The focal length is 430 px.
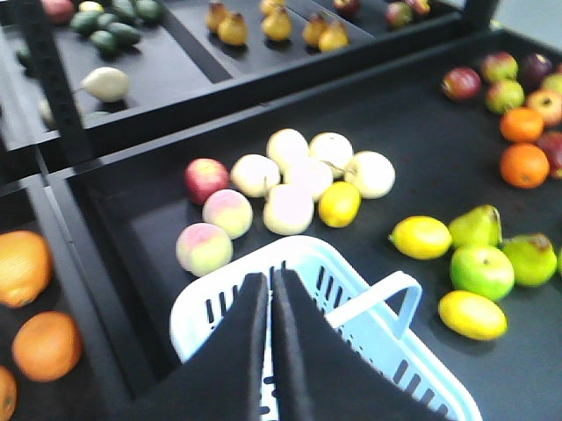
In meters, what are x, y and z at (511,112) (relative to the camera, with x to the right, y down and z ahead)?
(0.498, -0.165, 0.901)

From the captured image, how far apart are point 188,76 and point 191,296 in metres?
0.740

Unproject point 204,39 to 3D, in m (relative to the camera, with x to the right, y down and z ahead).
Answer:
(-0.182, -0.424, 1.208)

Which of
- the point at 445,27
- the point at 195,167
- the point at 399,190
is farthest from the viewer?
the point at 445,27

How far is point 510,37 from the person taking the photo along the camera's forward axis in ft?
3.714

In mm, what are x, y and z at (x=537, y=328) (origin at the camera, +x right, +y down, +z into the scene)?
(369, 187, 602)

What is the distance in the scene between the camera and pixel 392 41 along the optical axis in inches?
43.09

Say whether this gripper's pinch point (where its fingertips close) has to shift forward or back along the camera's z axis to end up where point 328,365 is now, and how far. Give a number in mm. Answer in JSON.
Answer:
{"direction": "back", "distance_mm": 47}

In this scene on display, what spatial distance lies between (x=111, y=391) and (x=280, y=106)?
0.582 meters

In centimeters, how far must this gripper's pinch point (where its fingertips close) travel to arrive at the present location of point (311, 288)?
43.2

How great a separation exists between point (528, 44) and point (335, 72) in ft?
1.627

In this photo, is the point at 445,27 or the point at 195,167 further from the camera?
the point at 445,27

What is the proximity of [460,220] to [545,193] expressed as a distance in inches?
9.62

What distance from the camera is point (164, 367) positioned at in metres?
0.532

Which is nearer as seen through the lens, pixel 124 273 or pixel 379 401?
pixel 379 401

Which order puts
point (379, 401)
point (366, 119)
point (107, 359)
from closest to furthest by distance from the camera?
point (379, 401) < point (107, 359) < point (366, 119)

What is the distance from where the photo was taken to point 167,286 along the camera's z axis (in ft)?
2.079

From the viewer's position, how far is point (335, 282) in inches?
19.26

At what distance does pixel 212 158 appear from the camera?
32.97 inches

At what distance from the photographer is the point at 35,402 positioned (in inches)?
20.23

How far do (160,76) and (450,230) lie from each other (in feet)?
2.454

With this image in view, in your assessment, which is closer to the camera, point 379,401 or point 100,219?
point 379,401

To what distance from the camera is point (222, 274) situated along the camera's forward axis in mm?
469

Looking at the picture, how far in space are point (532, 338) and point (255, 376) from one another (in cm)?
65.2

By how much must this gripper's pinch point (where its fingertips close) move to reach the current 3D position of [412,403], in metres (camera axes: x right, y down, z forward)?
(0.020, 0.000, -0.059)

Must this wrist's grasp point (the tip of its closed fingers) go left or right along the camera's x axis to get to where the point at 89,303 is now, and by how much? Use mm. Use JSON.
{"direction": "left", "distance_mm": 221}

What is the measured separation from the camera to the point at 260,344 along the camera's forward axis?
0.082 metres
